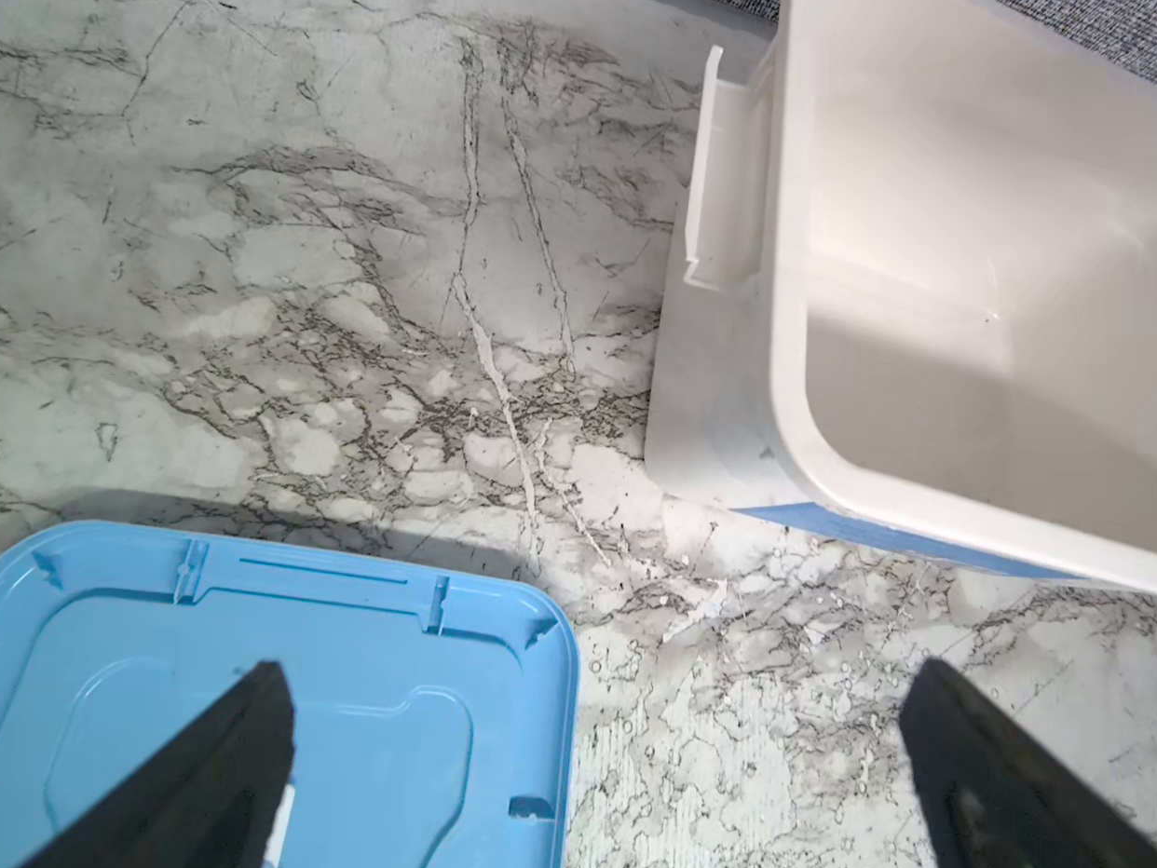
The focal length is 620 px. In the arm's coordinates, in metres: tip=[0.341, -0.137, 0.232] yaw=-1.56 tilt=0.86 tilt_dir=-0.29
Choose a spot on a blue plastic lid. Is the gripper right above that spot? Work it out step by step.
Blue plastic lid: at (114, 623)
Going straight down, the gripper lands at: (434, 623)
Offset right in the image ≈ -0.128 m
Offset up in the image ≈ 0.003 m
Image right, in the arm's axes = (cos(yaw), sin(yaw)) = (cos(-1.56), sin(-1.56)) = (0.011, -1.000)
Image up, in the arm's axes = (-sin(yaw), cos(yaw)) = (1.000, 0.011)
Move = offset right * image right + offset up * image up = -0.128 * (0.011, -1.000) + 0.003 * (1.000, 0.011) = (0.002, 0.128) m
New position = tip + move = (0.341, -0.137) + (0.002, 0.128) = (0.343, -0.009) m
Length of the move = sqrt(0.002^2 + 0.128^2) = 0.128 m
Lined up (within 0.02 m)? 0.128 >= 0.02, so no
